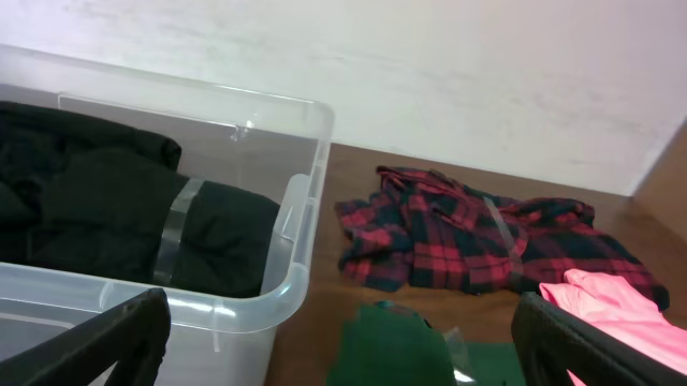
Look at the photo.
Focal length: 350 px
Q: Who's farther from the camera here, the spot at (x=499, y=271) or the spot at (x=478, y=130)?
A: The spot at (x=478, y=130).
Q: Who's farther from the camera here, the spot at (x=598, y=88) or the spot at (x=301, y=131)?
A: The spot at (x=598, y=88).
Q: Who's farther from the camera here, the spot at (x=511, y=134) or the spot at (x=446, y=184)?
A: The spot at (x=511, y=134).
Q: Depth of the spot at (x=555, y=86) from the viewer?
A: 55.6 cm.
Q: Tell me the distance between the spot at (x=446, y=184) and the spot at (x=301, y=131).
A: 20.9 cm.
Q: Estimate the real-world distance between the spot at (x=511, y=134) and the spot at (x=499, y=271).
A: 34.4 cm.
